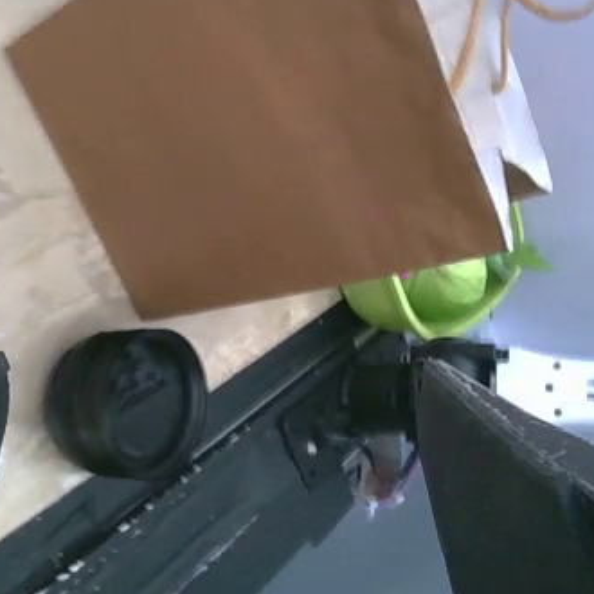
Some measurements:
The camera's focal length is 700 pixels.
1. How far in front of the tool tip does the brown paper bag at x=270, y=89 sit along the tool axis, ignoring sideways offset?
22.3 cm
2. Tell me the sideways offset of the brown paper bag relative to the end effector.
Right: 2.2 cm
